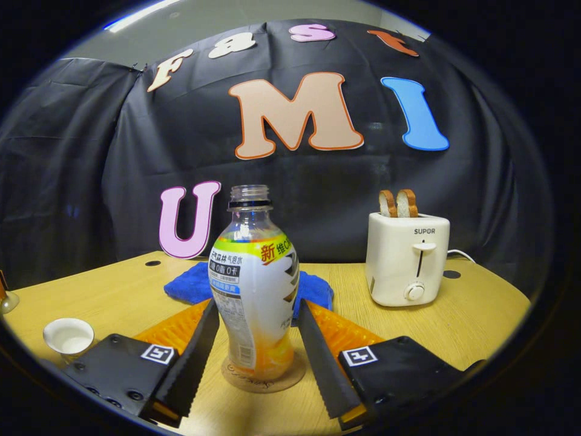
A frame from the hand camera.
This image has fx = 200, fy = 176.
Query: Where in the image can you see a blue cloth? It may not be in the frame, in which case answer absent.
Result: (x=315, y=289)
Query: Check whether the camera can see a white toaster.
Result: yes
